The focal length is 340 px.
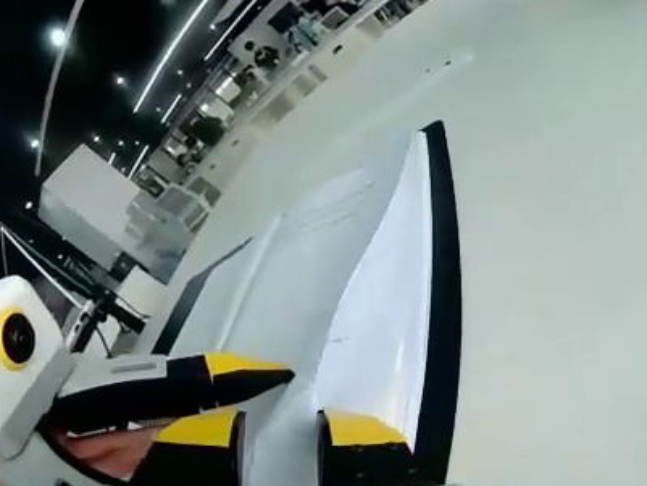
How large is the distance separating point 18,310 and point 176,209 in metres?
3.557

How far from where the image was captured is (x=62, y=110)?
3.204m

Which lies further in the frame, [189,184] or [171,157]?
[171,157]

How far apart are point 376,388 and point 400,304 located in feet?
0.146

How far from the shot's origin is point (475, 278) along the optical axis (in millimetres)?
153

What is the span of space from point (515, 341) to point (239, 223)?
1.634 feet

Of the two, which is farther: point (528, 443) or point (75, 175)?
point (75, 175)

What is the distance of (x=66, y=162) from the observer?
3.789 metres

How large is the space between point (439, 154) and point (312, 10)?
16.683 feet

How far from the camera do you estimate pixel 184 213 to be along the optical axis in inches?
132.20

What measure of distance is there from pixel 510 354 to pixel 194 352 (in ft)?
1.018

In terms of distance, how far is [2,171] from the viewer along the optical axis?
2671 mm

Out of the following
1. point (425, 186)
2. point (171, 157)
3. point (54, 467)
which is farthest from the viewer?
point (171, 157)

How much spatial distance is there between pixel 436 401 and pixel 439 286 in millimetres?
60

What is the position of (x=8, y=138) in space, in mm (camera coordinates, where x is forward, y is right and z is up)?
(2447, -3411, 1287)

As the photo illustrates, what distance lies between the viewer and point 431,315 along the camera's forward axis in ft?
0.511

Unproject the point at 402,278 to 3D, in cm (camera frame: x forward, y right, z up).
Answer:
(17.6, 4.2, -1.8)

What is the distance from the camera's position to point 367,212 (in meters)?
0.253

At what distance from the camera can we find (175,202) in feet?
10.775

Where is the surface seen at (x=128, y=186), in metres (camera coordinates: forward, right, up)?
(4.194, -2.709, 0.845)

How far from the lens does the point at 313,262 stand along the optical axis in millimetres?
258

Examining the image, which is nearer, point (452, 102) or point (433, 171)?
point (433, 171)

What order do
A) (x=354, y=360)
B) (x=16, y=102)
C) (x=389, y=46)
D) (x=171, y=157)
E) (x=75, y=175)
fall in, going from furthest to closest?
1. (x=171, y=157)
2. (x=75, y=175)
3. (x=16, y=102)
4. (x=389, y=46)
5. (x=354, y=360)
